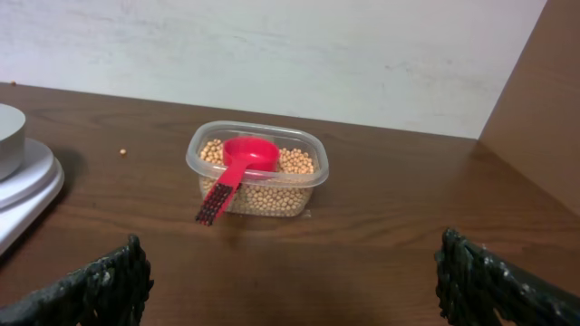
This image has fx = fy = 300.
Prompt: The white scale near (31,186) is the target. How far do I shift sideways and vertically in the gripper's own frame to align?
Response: Move 24.8cm left and 6.8cm down.

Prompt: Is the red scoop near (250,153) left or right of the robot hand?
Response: Confirmed: left.

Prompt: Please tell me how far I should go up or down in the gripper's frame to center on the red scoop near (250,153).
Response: Go 6.7cm down.

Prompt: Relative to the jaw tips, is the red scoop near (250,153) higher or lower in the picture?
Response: In the picture, the red scoop near (250,153) appears higher than the jaw tips.

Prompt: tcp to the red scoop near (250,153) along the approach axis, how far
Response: 25.4cm from the fingertips.

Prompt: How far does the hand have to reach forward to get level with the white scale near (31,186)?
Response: The white scale near (31,186) is 17.2cm ahead.

